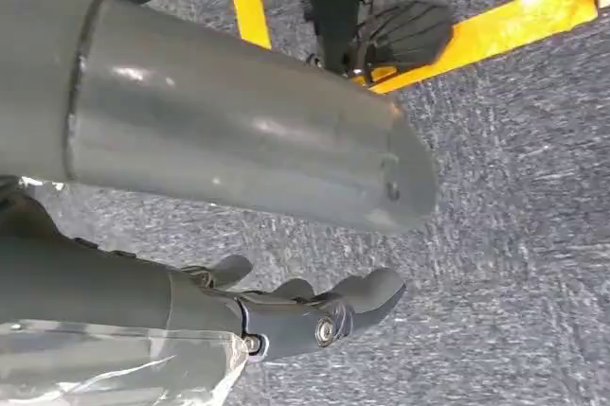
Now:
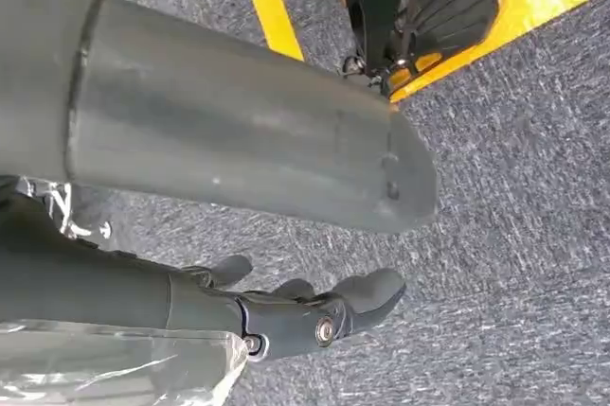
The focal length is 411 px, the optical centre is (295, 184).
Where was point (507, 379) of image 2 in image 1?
[409, 365]
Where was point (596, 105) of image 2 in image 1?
[518, 140]
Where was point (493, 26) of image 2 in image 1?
[446, 51]
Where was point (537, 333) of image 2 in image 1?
[440, 329]
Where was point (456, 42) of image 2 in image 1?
[411, 59]
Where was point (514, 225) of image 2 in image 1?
[435, 234]
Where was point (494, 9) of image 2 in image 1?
[449, 35]
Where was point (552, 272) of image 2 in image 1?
[460, 279]
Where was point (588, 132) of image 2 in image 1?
[508, 163]
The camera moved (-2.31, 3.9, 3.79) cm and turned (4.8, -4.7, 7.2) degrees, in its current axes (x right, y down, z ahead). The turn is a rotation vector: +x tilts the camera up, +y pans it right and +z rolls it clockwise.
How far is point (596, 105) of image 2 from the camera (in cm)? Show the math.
Match in image 1: (518, 140)
Lens distortion: small
With the camera's turn undone = (518, 140) rotated by (-4.8, 4.7, -7.2) degrees = (556, 142)
Shift in x = 556 − 596 = -40 px
Pixels from centre = 556 − 295 = 261 px
Depth = (focal length × move right − pixels from centre × move ahead) ÷ shift = (411 × (-2.31) − 261 × 3.79) ÷ (-40) = (-949.41 − 989.19) ÷ (-40) = -1938.6 ÷ (-40) = 48.5 cm
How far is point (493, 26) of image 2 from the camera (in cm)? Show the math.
Match in image 1: (446, 51)
Lens distortion: small
With the camera's turn undone = (446, 51) rotated by (-4.8, 4.7, -7.2) degrees = (465, 65)
Shift in y = 65 − 26 = 39 px
Pixels from centre = 65 − 184 = -119 px
Depth = (focal length × move down − pixels from centre × move ahead) ÷ shift = (411 × 3.9 − (-119) × 3.79) ÷ 39 = (1602.9 − (-451.01)) ÷ 39 = 2053.91 ÷ 39 = 52.7 cm
